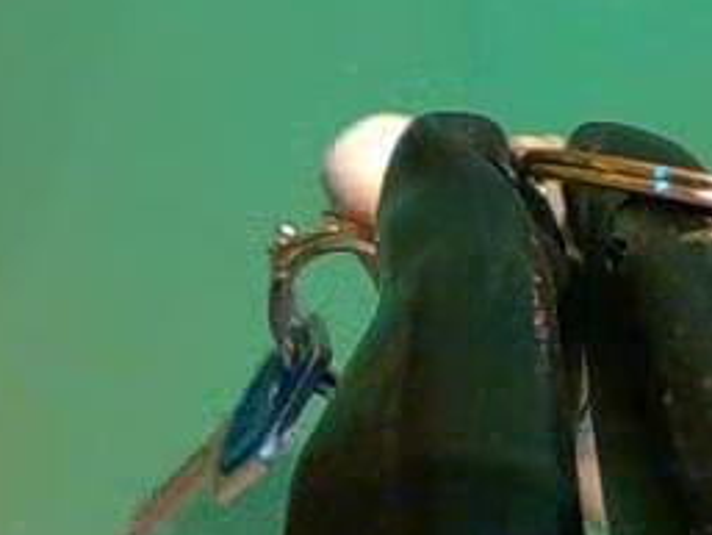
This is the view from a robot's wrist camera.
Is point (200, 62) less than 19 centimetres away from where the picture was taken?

No

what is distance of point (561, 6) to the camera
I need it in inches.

6.9 inches

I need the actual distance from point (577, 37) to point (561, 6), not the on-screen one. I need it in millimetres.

6 millimetres

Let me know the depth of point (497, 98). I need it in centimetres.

18.9 centimetres

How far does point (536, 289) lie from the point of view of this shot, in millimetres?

73 millimetres

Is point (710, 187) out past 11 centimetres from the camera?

No

